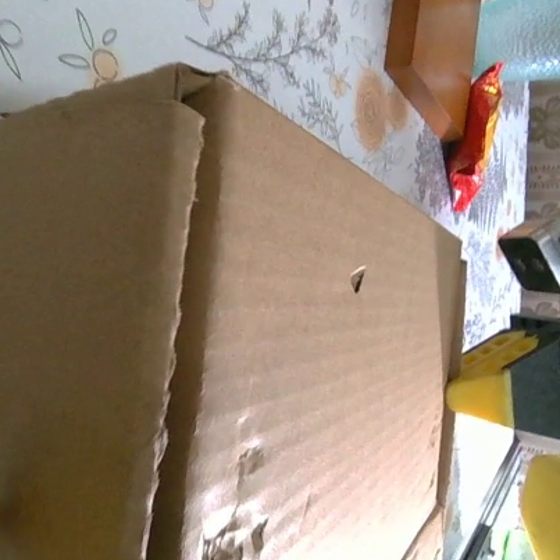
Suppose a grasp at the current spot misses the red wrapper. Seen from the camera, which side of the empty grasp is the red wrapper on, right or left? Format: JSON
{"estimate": "right"}
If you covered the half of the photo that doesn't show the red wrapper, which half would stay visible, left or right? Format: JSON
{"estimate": "right"}
